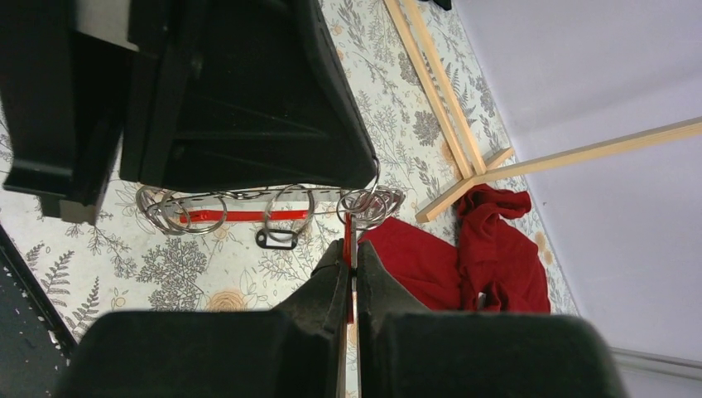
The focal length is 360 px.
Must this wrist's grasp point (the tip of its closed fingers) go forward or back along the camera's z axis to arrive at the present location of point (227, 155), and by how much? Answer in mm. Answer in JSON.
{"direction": "back", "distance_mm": 33}

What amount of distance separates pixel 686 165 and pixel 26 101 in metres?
0.740

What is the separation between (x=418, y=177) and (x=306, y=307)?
47.0cm

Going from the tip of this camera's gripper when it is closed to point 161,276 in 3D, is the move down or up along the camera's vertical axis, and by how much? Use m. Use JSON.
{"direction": "down", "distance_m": 0.048}

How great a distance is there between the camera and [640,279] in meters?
0.659

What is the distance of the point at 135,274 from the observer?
12.32 inches

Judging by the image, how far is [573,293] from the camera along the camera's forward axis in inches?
29.76

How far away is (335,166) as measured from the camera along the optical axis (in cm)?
13.2

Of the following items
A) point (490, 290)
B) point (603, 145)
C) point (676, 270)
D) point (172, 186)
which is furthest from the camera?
point (676, 270)

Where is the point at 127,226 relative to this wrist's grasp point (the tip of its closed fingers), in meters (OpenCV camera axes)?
(-0.200, 0.003, 0.166)

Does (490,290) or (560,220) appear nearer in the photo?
(490,290)

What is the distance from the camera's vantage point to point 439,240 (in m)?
0.531

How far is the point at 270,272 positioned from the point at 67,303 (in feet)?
0.564

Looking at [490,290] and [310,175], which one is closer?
[310,175]

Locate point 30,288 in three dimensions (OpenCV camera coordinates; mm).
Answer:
(-250, 66, 273)

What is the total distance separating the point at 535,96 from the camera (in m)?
0.649

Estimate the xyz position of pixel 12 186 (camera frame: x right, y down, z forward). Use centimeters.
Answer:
(-6.9, -0.3, 7.2)

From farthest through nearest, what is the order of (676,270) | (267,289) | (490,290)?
(676,270)
(490,290)
(267,289)

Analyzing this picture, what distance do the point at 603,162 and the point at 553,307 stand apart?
0.953ft

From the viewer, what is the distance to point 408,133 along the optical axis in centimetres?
53.5

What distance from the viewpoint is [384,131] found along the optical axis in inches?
19.96

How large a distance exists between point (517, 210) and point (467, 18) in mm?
382

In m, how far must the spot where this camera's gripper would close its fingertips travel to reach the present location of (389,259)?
0.328

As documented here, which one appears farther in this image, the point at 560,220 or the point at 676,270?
the point at 560,220

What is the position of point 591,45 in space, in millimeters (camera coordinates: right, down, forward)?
(371, -247, 554)

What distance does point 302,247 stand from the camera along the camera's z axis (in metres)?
0.409
